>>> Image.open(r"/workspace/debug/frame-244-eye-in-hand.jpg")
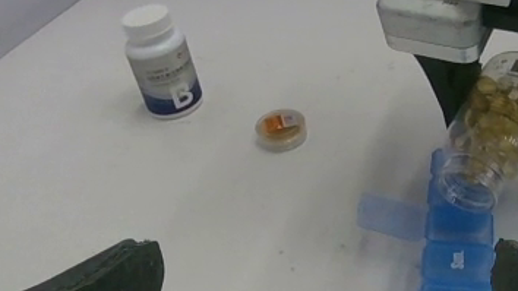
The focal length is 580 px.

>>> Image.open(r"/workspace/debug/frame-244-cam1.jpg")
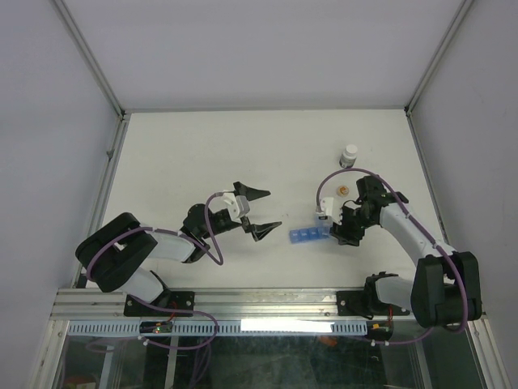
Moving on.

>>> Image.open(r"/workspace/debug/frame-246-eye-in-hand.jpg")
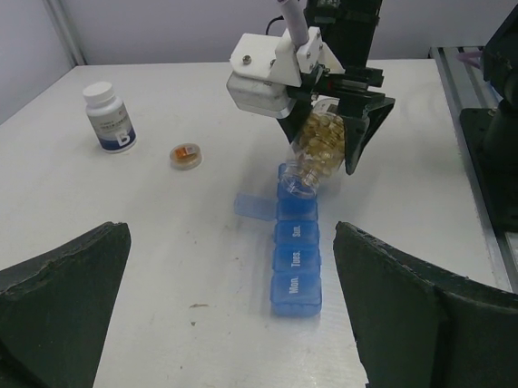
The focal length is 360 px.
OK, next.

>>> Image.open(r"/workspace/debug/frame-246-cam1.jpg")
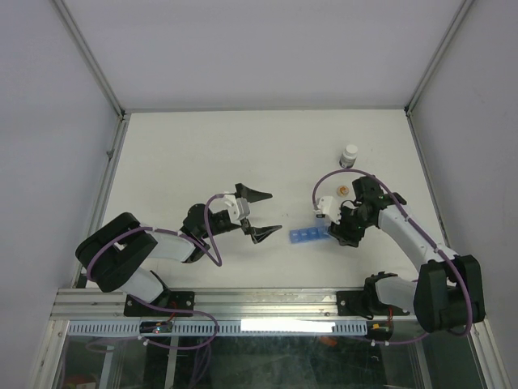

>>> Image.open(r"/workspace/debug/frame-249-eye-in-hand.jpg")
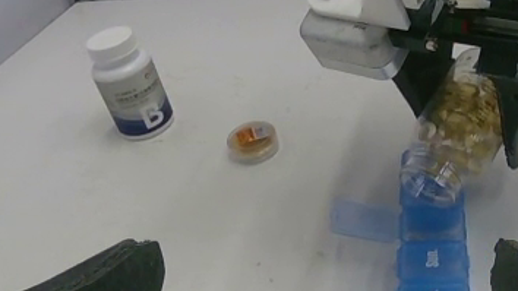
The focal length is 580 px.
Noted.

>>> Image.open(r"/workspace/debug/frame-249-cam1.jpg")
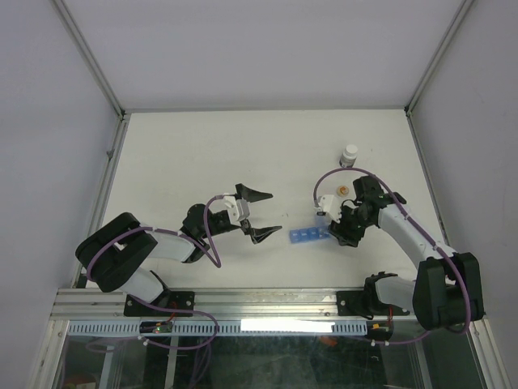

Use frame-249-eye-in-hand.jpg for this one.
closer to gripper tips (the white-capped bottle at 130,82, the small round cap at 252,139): the small round cap
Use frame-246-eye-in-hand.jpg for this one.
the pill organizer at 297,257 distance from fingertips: 163mm
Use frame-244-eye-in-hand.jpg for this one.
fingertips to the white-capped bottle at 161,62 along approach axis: 290mm
